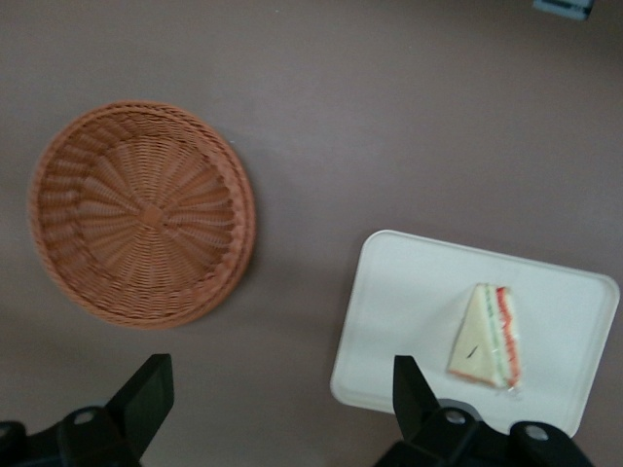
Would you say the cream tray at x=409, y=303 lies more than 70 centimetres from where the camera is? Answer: No.
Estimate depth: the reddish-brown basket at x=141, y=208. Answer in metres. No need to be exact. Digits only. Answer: 0.52
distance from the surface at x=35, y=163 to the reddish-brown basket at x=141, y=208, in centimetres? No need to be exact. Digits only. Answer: 17
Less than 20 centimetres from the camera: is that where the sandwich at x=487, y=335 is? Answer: No.
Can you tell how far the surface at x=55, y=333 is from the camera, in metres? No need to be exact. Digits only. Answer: 0.56
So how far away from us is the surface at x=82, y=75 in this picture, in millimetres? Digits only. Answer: 511
